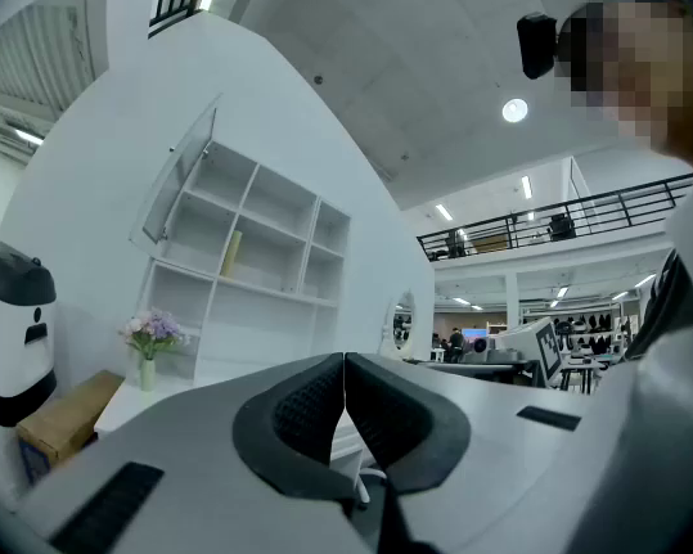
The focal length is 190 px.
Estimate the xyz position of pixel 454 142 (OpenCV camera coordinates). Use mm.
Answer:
(2695, -3271, 3780)

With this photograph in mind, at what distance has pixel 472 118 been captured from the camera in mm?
3091

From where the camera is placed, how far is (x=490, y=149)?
11.748 ft

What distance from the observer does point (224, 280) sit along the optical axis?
80.4cm

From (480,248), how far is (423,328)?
3041mm

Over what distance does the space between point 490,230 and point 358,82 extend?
4441 mm

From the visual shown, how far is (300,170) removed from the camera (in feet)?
4.50

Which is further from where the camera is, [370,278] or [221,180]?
[370,278]

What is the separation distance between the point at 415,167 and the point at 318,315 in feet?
17.46

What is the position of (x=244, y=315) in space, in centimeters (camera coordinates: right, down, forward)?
(-59.5, 23.5, 106.1)

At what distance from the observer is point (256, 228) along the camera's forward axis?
3.220 ft

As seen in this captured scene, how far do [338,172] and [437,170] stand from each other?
14.470 feet

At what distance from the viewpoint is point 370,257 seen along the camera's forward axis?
5.917 feet

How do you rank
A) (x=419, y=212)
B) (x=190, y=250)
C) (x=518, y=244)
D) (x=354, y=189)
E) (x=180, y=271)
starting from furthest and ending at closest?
(x=419, y=212) > (x=518, y=244) > (x=354, y=189) > (x=190, y=250) > (x=180, y=271)

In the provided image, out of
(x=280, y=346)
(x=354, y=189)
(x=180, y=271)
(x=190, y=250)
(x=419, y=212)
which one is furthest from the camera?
(x=419, y=212)

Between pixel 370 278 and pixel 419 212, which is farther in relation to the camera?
pixel 419 212

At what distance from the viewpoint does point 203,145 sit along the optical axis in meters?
0.66

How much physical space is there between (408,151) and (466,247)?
2.91m

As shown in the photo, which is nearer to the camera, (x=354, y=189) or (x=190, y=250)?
(x=190, y=250)

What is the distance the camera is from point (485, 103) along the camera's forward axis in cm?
265.8

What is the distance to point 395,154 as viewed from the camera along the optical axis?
4.62 m

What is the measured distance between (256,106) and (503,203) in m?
6.07

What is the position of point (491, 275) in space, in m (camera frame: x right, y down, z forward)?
(2.931, 0.019, 3.421)
